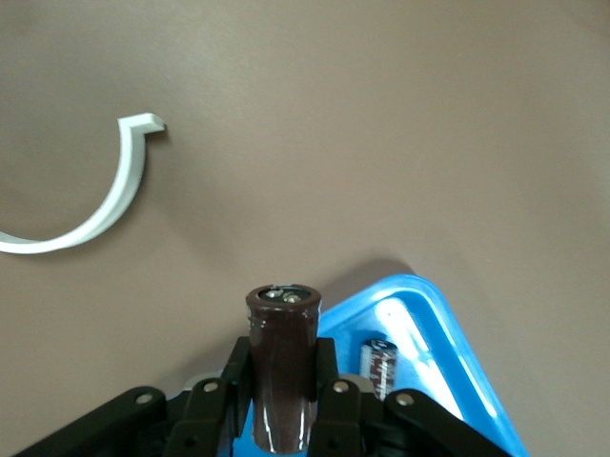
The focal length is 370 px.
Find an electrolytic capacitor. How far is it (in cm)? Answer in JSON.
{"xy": [377, 352], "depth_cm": 28.8}
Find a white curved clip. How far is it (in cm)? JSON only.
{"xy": [136, 126], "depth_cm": 27.4}
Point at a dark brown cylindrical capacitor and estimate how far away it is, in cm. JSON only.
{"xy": [284, 311], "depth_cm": 13.5}
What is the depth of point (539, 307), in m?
0.323
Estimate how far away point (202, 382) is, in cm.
12.0
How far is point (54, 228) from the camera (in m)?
0.297
